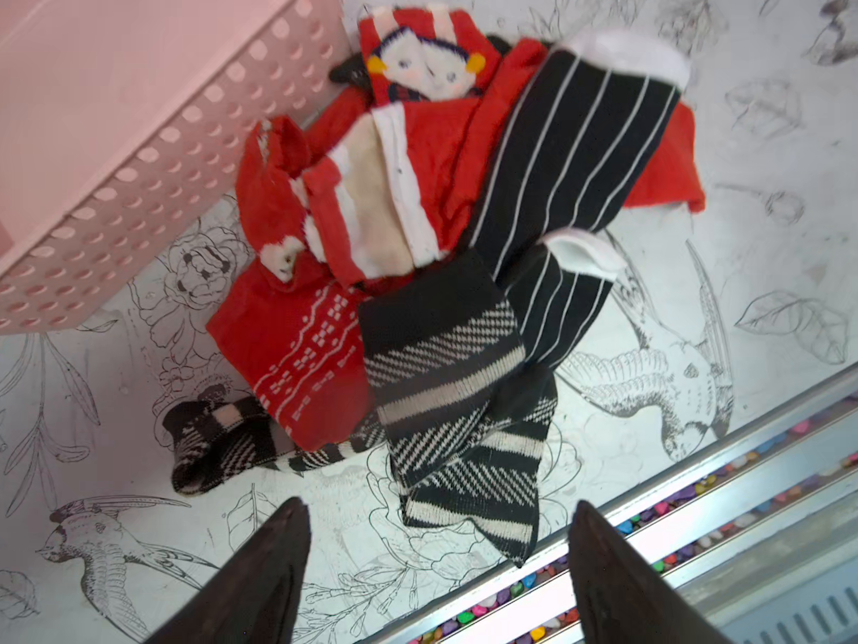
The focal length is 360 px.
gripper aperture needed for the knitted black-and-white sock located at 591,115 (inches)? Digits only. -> 2.7
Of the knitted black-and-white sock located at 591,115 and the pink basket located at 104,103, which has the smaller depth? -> knitted black-and-white sock
